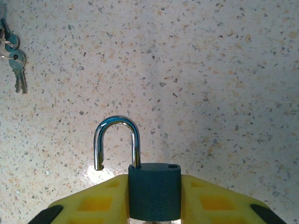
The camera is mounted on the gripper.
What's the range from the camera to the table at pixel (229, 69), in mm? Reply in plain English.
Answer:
The table at pixel (229, 69) is at a depth of 121mm.
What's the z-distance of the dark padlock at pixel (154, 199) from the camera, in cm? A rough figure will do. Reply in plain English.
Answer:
The distance between the lens and the dark padlock at pixel (154, 199) is 8cm.
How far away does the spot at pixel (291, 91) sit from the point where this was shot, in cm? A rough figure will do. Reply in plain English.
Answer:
The range from the camera to the spot at pixel (291, 91) is 11cm.
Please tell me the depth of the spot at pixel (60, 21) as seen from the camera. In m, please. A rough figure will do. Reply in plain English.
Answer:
The camera is separated from the spot at pixel (60, 21) by 0.17m.
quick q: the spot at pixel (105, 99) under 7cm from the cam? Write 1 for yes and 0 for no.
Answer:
0
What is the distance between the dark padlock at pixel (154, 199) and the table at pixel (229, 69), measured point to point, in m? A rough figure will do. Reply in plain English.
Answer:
Straight-line distance, the dark padlock at pixel (154, 199) to the table at pixel (229, 69): 0.09m.
